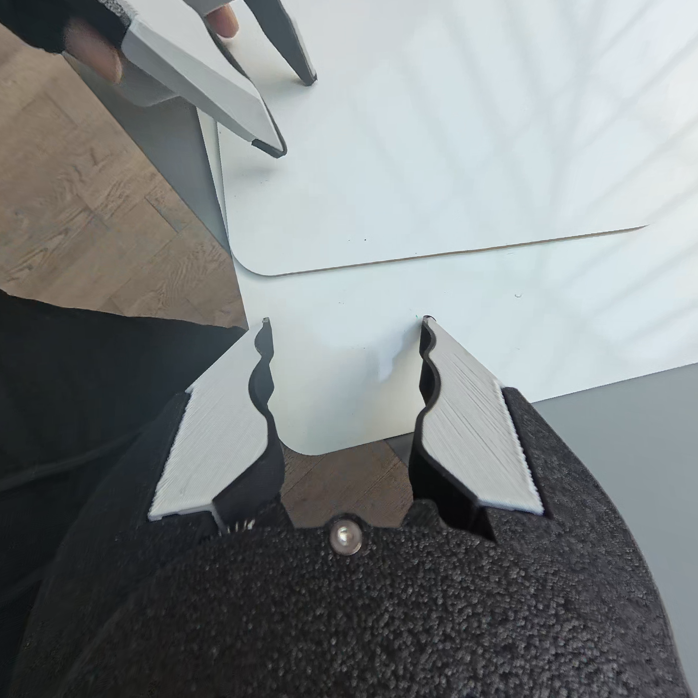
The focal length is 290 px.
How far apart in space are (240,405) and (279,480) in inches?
0.93

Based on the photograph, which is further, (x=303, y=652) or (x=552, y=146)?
(x=552, y=146)

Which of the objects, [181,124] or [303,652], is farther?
[181,124]

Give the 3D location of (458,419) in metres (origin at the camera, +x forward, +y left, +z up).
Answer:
(0.080, -0.030, -0.019)

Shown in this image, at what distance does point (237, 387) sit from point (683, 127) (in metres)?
0.25

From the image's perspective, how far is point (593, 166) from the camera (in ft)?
0.50

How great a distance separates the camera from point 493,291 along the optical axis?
0.496 ft

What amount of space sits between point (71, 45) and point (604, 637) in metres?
0.21

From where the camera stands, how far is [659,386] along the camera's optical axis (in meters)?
0.15

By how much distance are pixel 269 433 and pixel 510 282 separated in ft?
0.46

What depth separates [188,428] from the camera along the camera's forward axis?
0.253 ft

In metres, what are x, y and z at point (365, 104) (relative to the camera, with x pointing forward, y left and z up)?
(0.157, -0.009, 0.131)

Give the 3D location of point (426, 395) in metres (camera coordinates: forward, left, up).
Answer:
(0.106, -0.028, -0.017)

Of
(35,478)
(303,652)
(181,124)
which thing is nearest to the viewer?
(303,652)

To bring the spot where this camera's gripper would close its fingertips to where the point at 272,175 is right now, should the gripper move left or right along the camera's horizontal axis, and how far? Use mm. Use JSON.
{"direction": "left", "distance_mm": 41}

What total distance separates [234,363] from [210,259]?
0.96 m

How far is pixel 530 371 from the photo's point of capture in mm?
149

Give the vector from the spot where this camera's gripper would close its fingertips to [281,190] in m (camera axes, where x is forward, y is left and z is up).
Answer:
(0.003, 0.036, 0.070)

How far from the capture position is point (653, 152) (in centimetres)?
15.3

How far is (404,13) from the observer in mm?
160

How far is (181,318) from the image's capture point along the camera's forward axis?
36.30 inches

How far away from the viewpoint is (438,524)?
0.06 metres

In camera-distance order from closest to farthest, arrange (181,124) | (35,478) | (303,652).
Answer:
(303,652) < (35,478) < (181,124)

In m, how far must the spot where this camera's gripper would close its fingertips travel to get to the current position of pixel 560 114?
0.16

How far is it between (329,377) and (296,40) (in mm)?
162

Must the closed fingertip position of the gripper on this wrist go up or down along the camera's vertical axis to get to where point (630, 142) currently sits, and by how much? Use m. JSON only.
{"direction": "up", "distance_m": 0.094}

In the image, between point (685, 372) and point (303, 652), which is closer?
point (303, 652)
